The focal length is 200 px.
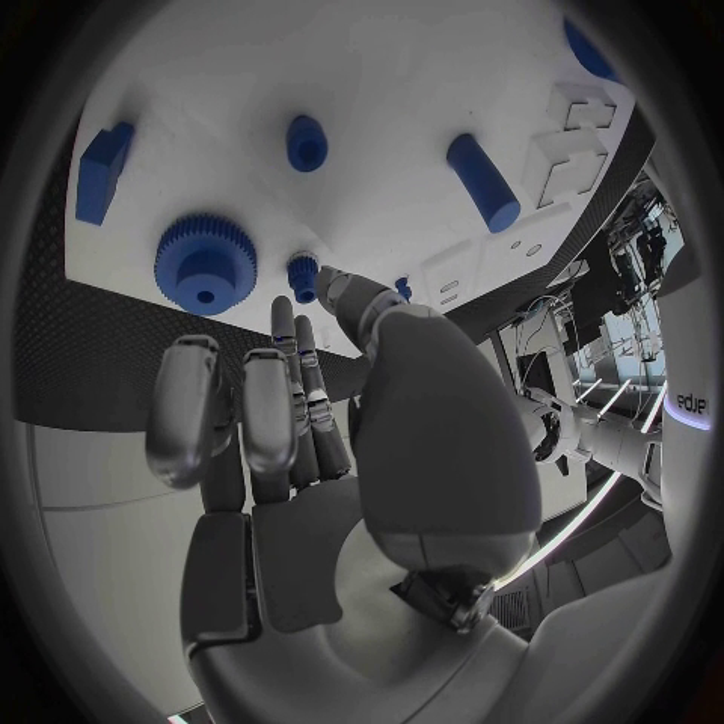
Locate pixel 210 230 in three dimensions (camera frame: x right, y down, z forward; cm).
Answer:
(-7.1, -5.2, 7.8)

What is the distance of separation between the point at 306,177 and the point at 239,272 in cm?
5.8

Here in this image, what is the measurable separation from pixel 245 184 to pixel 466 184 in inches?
4.21

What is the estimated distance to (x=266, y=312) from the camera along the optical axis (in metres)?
0.173

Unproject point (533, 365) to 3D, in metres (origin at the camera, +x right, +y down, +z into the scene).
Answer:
(0.678, 0.014, 0.603)

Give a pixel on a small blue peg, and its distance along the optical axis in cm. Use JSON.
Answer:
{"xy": [302, 275], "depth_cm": 12.6}

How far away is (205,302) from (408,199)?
0.132 metres

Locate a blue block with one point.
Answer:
[101,168]

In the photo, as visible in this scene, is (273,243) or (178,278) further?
(273,243)

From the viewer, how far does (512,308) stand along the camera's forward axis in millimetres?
498

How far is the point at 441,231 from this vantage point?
144mm

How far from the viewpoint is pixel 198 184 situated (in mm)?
64

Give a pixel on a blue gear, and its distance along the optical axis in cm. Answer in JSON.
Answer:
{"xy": [204, 261], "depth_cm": 8.2}

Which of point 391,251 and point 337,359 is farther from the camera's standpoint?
point 337,359

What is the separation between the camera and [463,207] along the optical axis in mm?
121

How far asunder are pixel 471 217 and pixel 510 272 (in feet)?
0.569

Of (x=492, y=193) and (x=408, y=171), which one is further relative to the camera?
(x=408, y=171)

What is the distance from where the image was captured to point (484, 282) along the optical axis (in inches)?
10.01

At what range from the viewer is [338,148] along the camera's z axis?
7.4 centimetres

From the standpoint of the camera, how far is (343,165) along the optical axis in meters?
0.083
